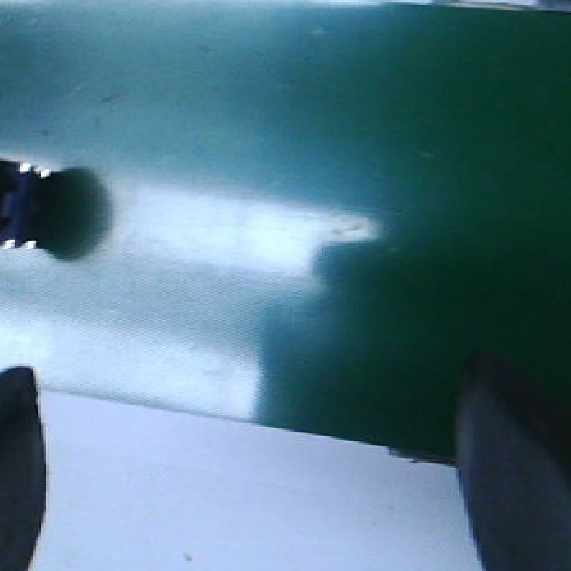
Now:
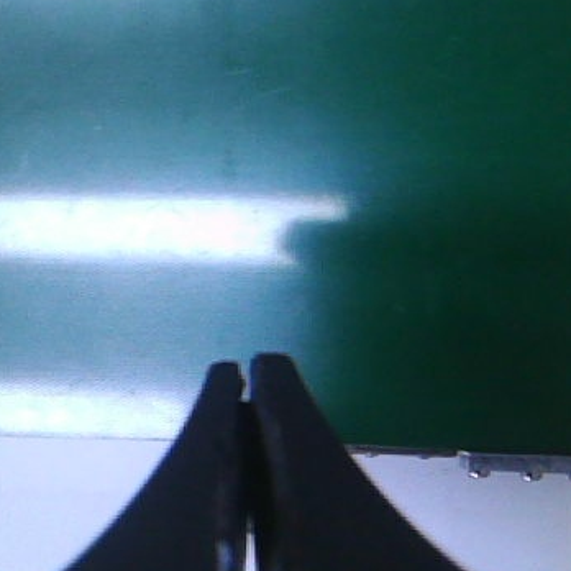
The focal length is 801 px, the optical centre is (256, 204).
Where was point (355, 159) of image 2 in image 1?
[431, 196]
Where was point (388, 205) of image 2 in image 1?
[455, 241]
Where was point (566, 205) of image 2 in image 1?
out of view
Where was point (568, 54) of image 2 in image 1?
out of view
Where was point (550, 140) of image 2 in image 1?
out of view
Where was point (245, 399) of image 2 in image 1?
on the gripper
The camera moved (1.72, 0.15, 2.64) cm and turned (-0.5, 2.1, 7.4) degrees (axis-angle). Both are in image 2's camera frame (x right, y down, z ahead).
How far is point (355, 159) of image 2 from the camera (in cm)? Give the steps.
In image 1: (431, 196)
Lens distortion: small
Corrected for the turn = (431, 196) rotated by (0.5, -2.1, -7.4) degrees = (398, 169)
Parallax in x = 398 - 355 = 43 px
Pixels from centre = 398 - 256 = 142 px
Depth = (focal length * move right - pixels from centre * move ahead) / parallax = (801 * 1.72 - 142 * 2.64) / 43 = (1377.72 - 374.88) / 43 = 1002.84 / 43 = 23.3 cm
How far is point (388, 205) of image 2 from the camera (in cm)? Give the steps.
In image 1: (455, 241)
Lens distortion: small
Corrected for the turn = (455, 241) rotated by (0.5, -2.1, -7.4) degrees = (427, 210)
Parallax in x = 427 - 388 = 39 px
Pixels from centre = 427 - 256 = 171 px
Depth = (focal length * move right - pixels from centre * move ahead) / parallax = (801 * 1.72 - 171 * 2.64) / 39 = (1377.72 - 451.44) / 39 = 926.28 / 39 = 23.8 cm
